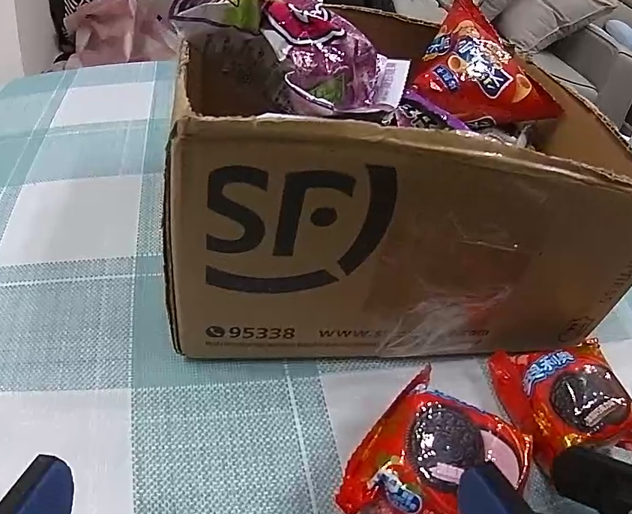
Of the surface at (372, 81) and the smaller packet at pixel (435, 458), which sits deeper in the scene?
the surface at (372, 81)
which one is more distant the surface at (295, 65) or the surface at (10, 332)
the surface at (10, 332)
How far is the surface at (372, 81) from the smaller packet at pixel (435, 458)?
around 6.9 inches
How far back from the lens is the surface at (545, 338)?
around 9.6 inches
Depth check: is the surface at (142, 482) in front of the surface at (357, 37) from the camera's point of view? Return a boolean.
true
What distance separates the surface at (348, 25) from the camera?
around 7.9 inches
